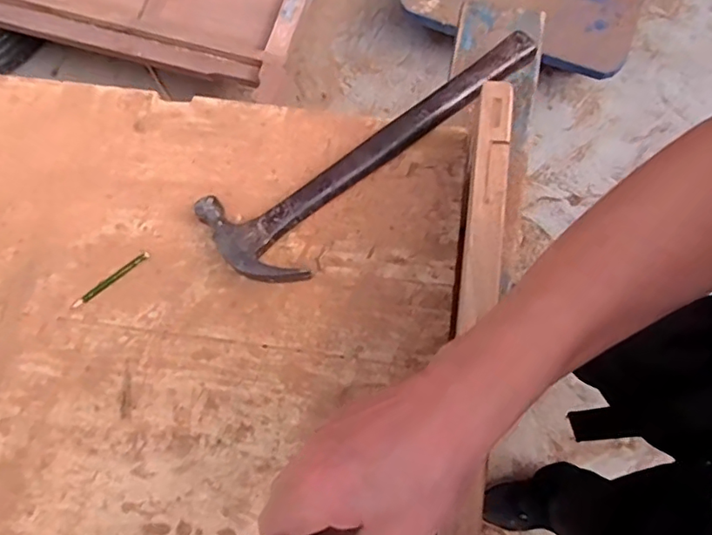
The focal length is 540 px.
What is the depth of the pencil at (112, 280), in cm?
56.7
